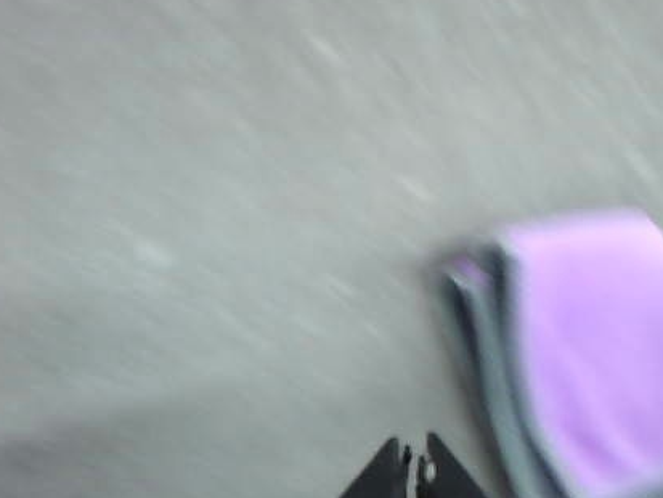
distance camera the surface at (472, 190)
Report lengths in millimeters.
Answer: Approx. 363 millimeters.
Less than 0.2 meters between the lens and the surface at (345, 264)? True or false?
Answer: False.
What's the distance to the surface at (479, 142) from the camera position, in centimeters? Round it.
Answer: Approx. 38 centimeters.
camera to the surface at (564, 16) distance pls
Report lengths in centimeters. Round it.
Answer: Approx. 44 centimeters.
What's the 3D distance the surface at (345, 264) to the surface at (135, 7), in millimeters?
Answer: Approx. 175 millimeters.
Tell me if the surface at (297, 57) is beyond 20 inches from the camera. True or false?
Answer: False.
